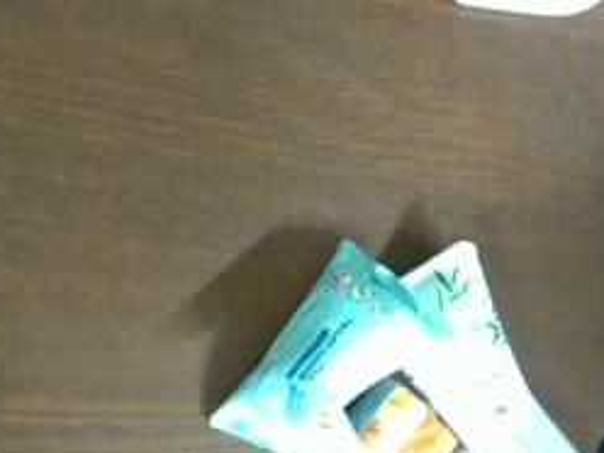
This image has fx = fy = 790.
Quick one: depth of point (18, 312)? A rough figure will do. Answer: It's about 403mm away.
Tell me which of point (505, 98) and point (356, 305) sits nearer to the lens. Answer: Point (356, 305), I think.
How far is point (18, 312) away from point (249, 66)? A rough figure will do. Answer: About 186mm.
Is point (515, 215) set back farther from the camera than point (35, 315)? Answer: yes
